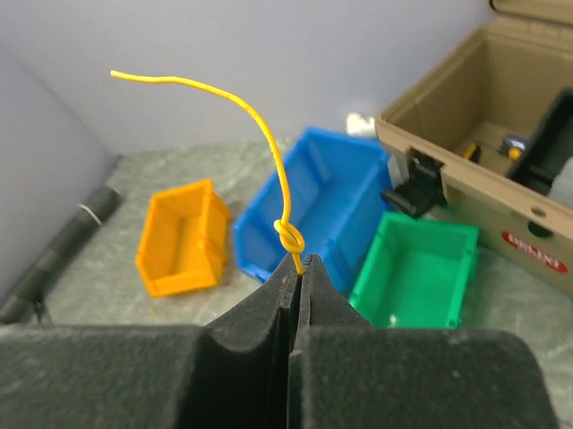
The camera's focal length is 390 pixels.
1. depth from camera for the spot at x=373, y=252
19.0 inches
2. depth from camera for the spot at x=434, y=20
21.5 inches
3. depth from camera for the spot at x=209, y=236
24.5 inches
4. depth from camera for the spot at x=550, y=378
15.8 inches
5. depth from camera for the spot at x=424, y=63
23.7 inches
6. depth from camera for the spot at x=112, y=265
30.0 inches
